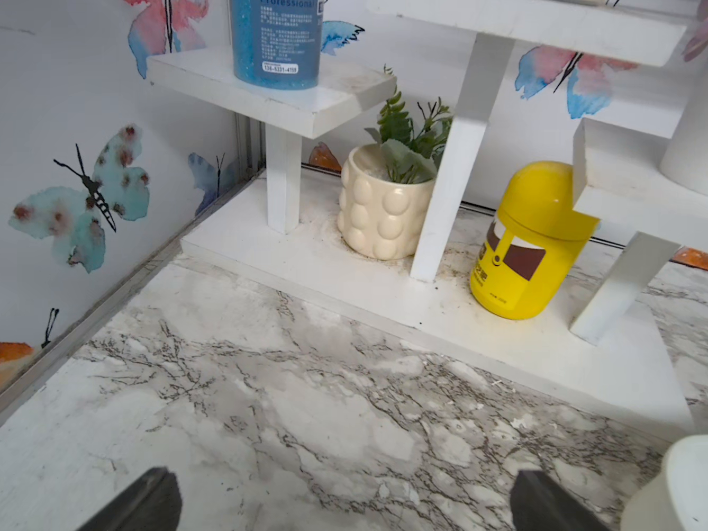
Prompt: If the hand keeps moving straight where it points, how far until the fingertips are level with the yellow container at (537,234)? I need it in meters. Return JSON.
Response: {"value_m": 0.197}

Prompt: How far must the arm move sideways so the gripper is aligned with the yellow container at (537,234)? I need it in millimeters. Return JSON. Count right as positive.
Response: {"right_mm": 149}

